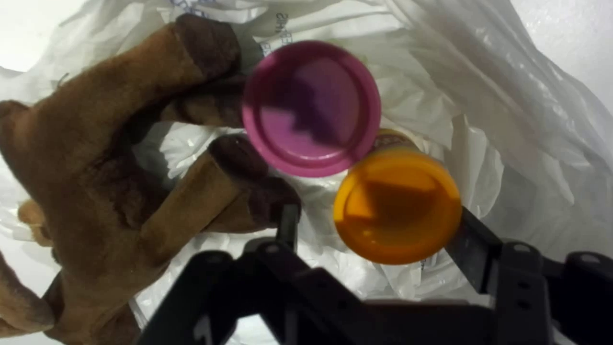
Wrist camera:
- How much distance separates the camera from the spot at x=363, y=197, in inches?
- 5.7in.
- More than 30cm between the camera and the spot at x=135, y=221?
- No.
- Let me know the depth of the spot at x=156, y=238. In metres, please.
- 0.174m.
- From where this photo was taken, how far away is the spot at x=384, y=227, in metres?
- 0.149m.
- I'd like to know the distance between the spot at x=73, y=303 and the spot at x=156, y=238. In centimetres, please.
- 6.4cm.
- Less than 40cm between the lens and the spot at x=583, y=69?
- Yes.
